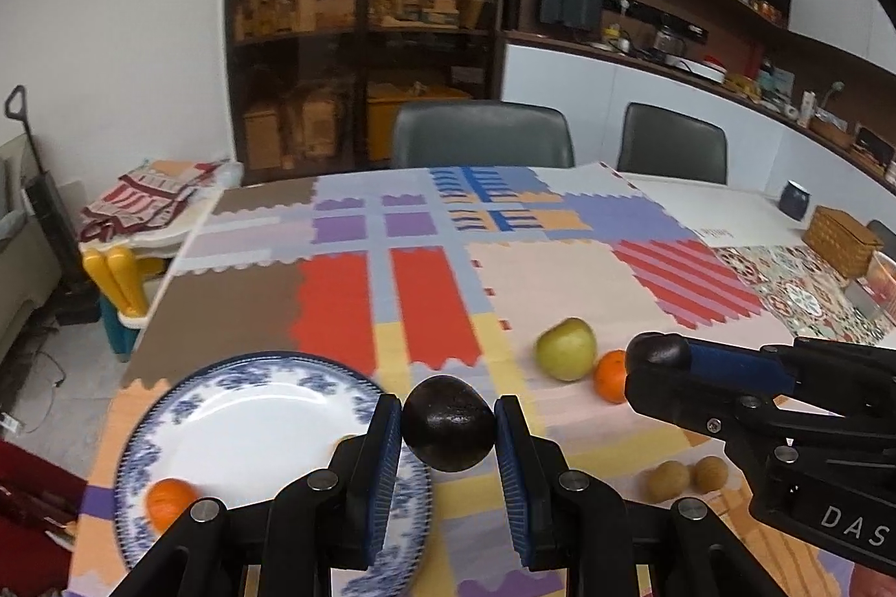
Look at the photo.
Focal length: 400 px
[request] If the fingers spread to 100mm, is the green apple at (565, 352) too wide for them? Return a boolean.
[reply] False
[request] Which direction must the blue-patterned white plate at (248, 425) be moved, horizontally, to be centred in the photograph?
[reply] right
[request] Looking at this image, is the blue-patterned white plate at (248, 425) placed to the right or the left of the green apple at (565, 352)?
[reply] left
